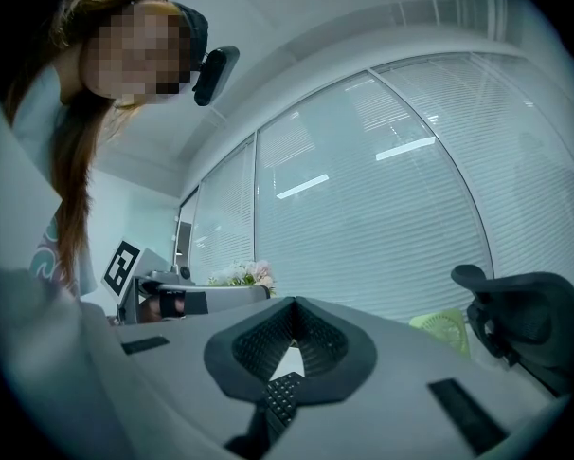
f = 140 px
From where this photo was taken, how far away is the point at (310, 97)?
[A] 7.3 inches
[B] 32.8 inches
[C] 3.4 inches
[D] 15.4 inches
[B]
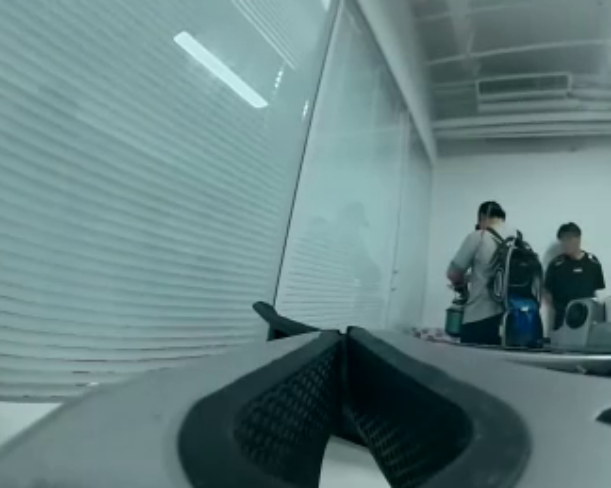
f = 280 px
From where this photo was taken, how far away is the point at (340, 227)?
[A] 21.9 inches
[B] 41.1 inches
[B]
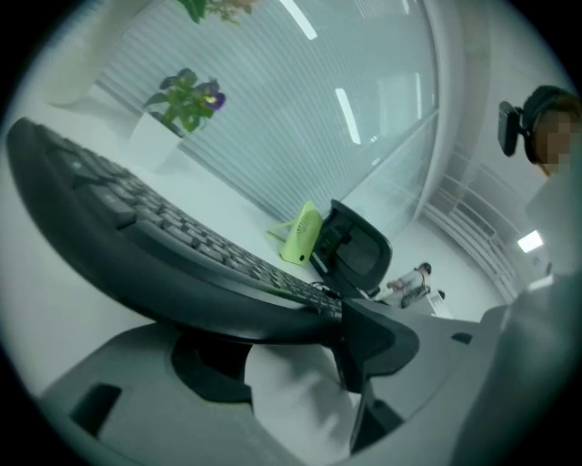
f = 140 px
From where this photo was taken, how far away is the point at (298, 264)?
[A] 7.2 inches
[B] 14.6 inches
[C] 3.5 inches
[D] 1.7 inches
[B]
